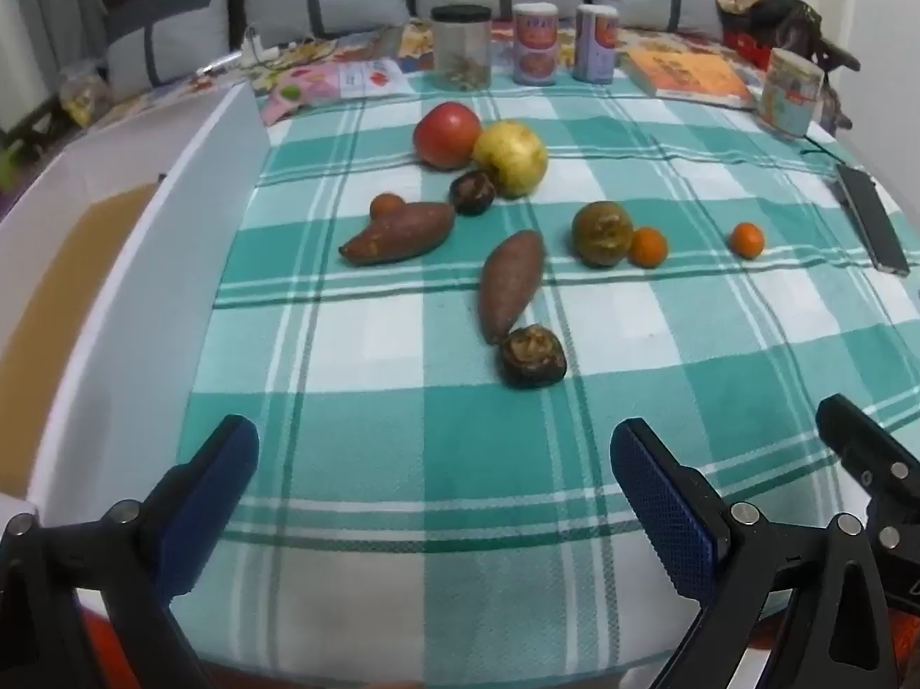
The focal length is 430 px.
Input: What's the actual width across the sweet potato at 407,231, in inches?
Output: 1.5
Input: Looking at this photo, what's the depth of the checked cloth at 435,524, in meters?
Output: 0.201
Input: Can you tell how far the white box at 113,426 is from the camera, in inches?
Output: 7.0
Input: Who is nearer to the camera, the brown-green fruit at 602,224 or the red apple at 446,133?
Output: brown-green fruit
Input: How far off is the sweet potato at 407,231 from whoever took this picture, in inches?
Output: 12.5
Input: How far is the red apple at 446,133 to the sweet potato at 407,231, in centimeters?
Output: 12.3
